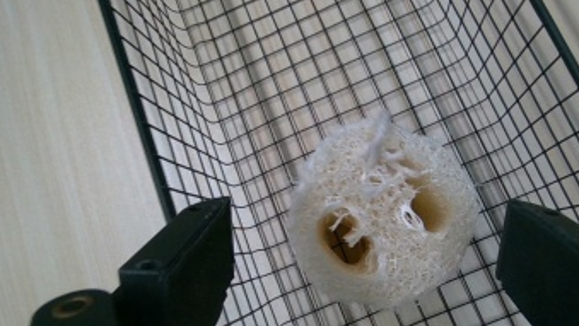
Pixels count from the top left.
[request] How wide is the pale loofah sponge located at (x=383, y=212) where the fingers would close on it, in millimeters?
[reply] 58 mm.
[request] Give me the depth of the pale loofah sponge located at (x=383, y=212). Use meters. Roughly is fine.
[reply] 0.12 m.
